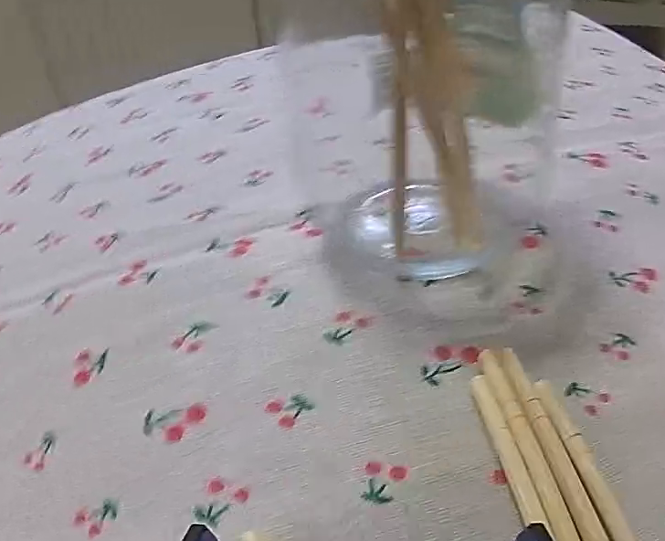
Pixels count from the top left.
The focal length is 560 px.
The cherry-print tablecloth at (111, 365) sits 17.0cm from the camera.
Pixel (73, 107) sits 33.9cm from the camera.
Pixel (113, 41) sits 88.3cm from the camera.
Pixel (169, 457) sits 14.2cm from the camera.
